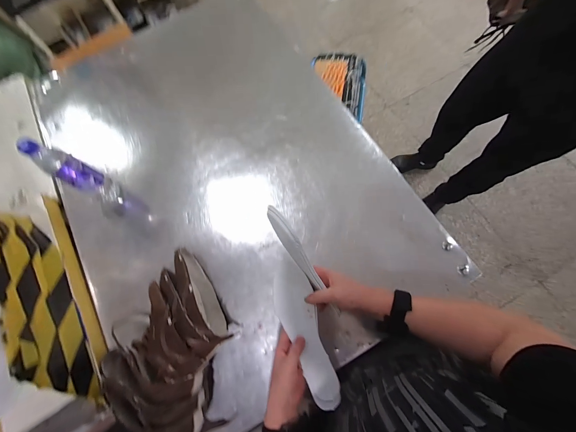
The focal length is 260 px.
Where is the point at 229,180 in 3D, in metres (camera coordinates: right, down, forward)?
(-0.159, -0.098, 0.700)

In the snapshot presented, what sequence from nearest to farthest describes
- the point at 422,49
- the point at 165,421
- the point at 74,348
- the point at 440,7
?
the point at 165,421 → the point at 74,348 → the point at 440,7 → the point at 422,49

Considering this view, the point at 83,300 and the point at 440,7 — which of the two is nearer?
the point at 83,300

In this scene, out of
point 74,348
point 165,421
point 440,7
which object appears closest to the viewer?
point 165,421

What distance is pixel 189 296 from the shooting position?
0.494m

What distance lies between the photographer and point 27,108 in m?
0.810

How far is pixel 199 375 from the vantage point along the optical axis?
1.583ft

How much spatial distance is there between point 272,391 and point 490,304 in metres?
1.536

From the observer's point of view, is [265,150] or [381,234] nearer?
[381,234]

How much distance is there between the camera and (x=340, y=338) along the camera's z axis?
569 mm

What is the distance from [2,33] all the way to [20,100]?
1563 millimetres

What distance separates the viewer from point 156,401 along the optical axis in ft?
1.451

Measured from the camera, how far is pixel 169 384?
17.56 inches

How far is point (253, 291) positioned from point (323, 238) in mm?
214

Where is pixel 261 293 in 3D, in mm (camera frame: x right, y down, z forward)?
(-64, 186, 611)

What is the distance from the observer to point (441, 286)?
58.6cm

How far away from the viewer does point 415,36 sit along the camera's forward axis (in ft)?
6.766

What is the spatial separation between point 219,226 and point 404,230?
46.6 centimetres

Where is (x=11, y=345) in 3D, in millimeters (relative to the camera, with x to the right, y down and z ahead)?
(-448, 210, 415)

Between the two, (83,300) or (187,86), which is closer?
(83,300)

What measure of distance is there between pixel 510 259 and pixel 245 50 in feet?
5.849

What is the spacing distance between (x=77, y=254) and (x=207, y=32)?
730 mm

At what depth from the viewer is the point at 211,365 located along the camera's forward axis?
22.25 inches
